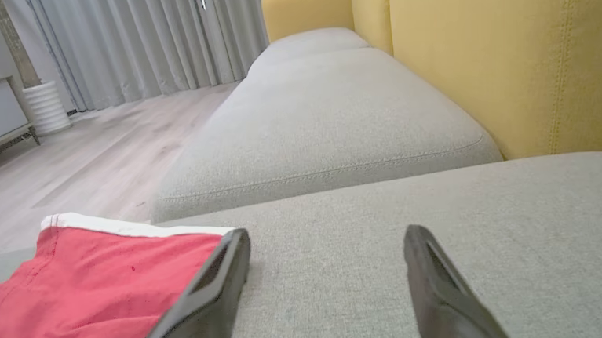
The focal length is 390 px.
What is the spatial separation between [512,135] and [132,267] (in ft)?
1.762

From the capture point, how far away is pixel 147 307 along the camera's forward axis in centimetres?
22.3

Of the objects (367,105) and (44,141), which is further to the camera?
(44,141)

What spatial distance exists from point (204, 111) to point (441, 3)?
208.8cm

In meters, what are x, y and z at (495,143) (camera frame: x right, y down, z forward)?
(0.306, -0.041, 0.600)

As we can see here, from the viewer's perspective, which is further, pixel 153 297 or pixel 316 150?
pixel 316 150

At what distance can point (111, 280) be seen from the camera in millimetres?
254

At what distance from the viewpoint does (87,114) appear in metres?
3.606

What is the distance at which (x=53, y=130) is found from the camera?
3.009 meters

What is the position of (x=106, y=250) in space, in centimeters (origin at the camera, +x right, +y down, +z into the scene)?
(-13.8, 5.8, 27.6)

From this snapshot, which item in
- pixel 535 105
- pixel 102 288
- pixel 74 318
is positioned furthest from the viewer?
pixel 535 105

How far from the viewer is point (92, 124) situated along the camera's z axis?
3066mm

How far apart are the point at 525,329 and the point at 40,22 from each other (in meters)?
4.175

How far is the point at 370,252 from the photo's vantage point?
281 mm

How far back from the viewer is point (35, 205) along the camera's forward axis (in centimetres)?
167.8

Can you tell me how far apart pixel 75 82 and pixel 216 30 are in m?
1.371

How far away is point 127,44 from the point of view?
352.4 cm

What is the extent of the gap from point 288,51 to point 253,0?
5.890 ft

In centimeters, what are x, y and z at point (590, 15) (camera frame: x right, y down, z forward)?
(33.0, -17.6, 43.6)

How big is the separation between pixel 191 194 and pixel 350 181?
23.8 centimetres

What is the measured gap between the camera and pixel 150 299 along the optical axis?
0.224 m

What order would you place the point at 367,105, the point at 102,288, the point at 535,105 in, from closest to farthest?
the point at 102,288
the point at 535,105
the point at 367,105

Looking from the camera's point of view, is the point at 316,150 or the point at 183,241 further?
the point at 316,150
